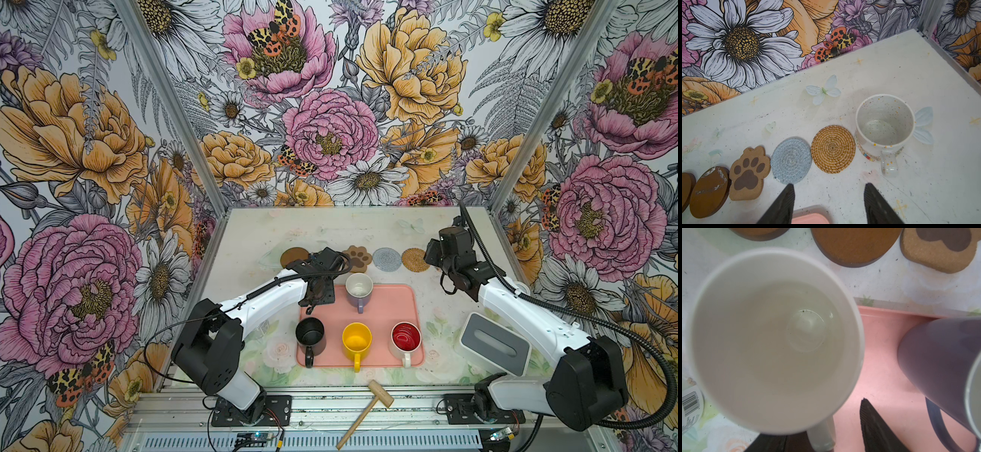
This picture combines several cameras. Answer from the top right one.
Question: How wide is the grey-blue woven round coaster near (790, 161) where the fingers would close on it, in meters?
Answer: Maybe 0.108 meters.

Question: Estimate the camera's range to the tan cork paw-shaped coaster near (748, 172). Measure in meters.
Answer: Close to 0.317 meters.

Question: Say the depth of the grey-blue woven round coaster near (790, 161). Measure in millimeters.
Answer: Its depth is about 305 millimeters.

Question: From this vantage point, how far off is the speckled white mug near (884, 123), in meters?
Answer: Approximately 0.284 meters.

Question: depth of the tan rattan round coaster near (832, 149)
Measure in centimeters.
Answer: Somewhere near 29.7 centimeters.

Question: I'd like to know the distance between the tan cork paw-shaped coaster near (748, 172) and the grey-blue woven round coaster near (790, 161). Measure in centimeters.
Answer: Estimated: 11.6 centimeters.

